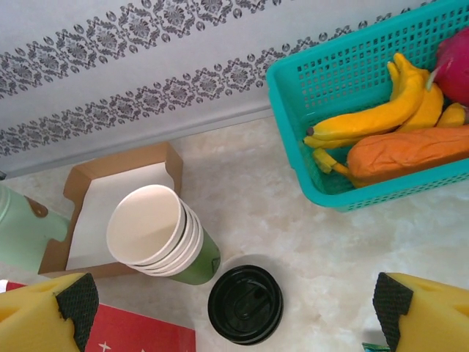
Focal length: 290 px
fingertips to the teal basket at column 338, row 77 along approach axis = 416 millimeters
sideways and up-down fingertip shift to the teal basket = Right by 167 millimeters, up by 19 millimeters
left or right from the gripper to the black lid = Right
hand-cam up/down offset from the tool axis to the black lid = Down by 218 millimeters
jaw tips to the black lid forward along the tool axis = 187 millimeters
